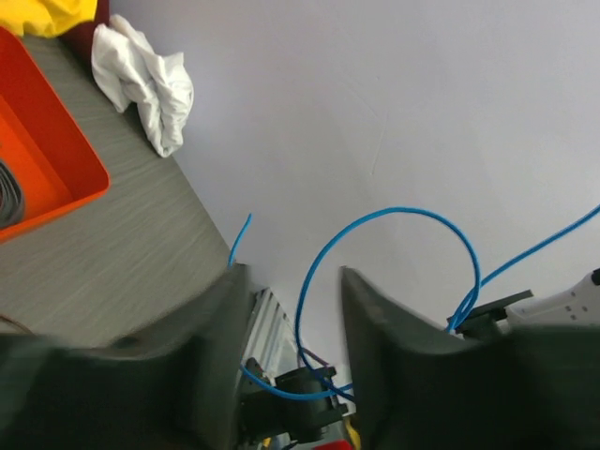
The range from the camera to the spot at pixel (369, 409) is 78 millimetres.
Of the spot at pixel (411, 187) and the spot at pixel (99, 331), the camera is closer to the spot at pixel (99, 331).
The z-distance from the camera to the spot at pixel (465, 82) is 616 millimetres.
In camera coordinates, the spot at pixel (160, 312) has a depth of 468 millimetres.
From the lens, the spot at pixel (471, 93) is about 621 millimetres away.
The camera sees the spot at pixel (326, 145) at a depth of 682 millimetres.
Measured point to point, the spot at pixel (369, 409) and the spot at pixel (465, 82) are 663 millimetres apart.
